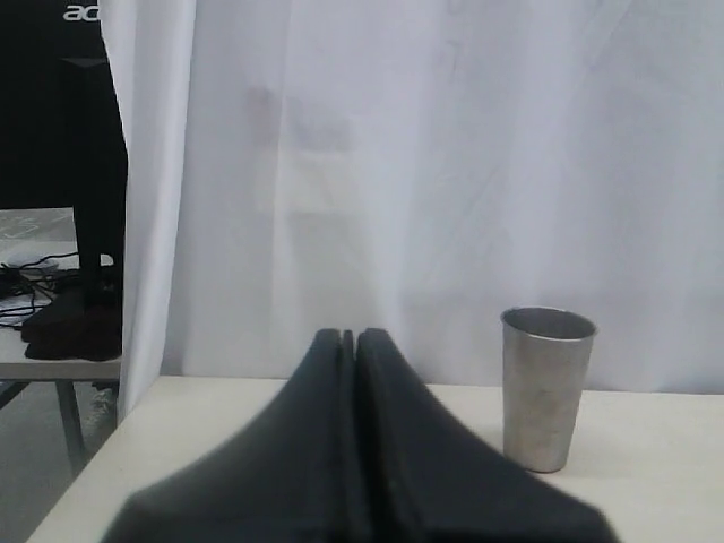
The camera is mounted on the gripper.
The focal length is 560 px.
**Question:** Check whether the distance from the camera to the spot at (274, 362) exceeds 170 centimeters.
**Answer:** No

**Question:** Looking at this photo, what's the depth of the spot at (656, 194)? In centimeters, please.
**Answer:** 67.0 centimeters or so.

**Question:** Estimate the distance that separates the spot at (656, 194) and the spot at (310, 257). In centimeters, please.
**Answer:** It comes to 42.3 centimeters.

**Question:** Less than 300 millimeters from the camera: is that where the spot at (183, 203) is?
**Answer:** No

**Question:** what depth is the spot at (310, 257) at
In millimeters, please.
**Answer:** Its depth is about 694 millimeters.

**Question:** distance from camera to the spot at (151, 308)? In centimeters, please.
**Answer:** Maybe 67.7 centimeters.

